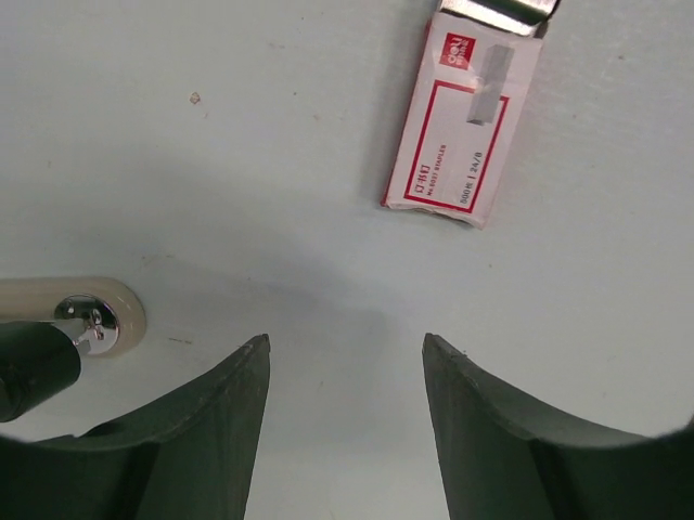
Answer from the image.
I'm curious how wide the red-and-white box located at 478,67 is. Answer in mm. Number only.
37
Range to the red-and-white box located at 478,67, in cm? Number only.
13.8
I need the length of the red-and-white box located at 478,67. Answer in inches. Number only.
2.4
